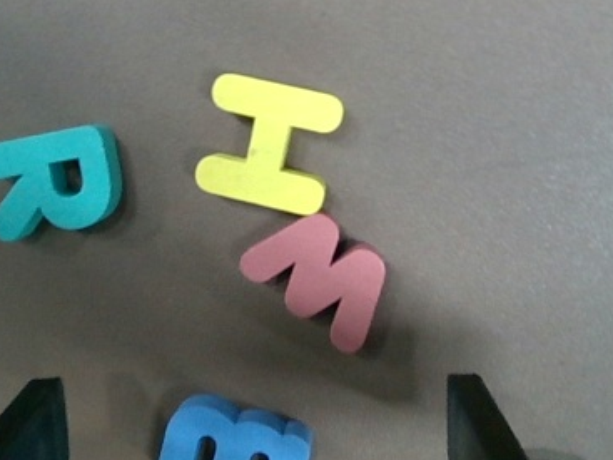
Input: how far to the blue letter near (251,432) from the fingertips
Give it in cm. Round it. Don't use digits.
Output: One centimetre
